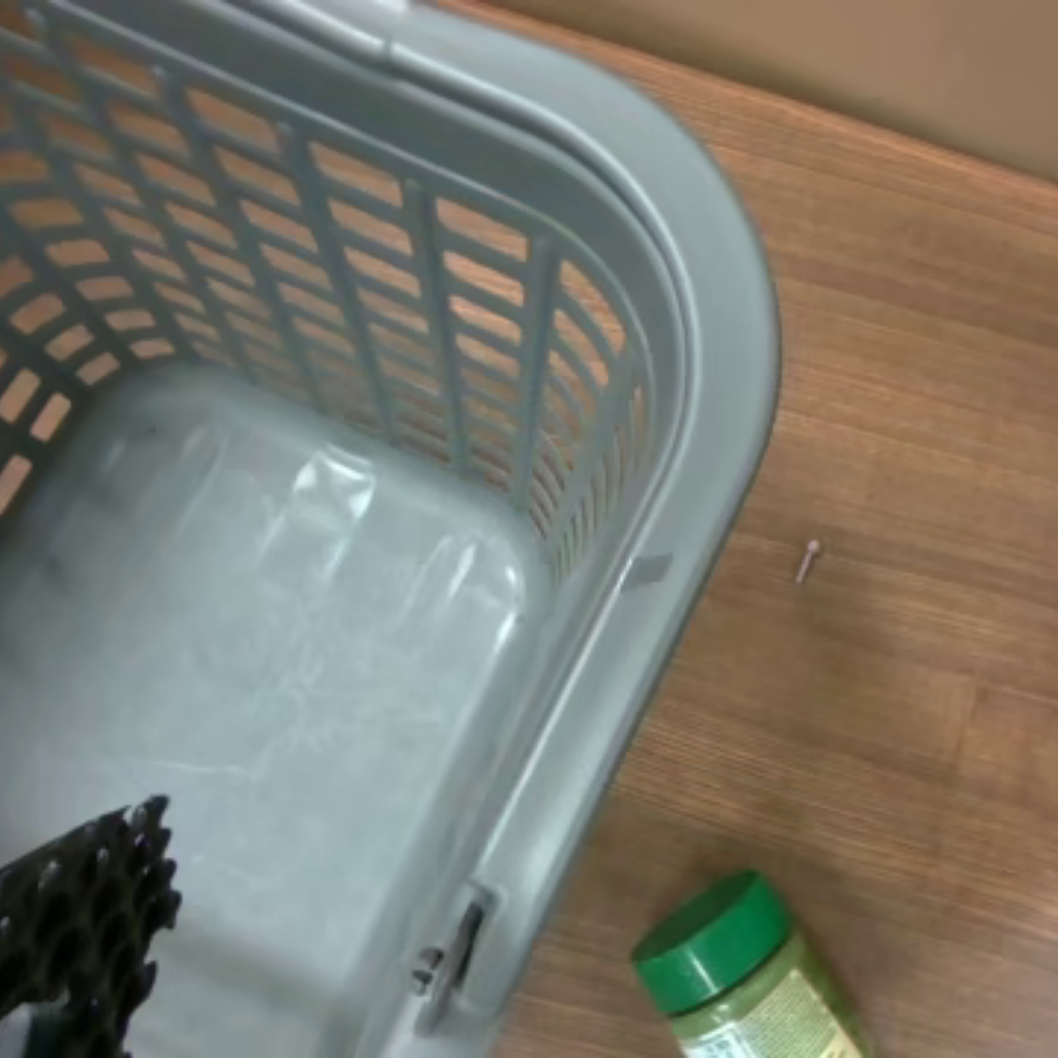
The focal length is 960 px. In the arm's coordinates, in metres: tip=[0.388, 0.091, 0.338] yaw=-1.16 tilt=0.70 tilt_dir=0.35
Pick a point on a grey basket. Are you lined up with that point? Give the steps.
Grey basket: at (230, 312)
Going straight down, the gripper lands at: (599, 828)
Error right in the image ≈ -0.142 m
Error up in the image ≈ 0.180 m
Image right, in the arm's axes = (cos(yaw), sin(yaw)) = (cos(-1.16), sin(-1.16)) = (0.399, -0.917)
Image up, in the arm's axes = (-sin(yaw), cos(yaw)) = (0.917, 0.399)
Move = error right * image right + error up * image up = -0.142 * (0.399, -0.917) + 0.180 * (0.917, 0.399) = (0.108, 0.202) m
Target = tip + move = (0.388, 0.091) + (0.108, 0.202) = (0.496, 0.293) m
Length of the move = sqrt(0.108^2 + 0.202^2) = 0.229 m
Lined up (within 0.02 m)? 0.229 >= 0.02, so no
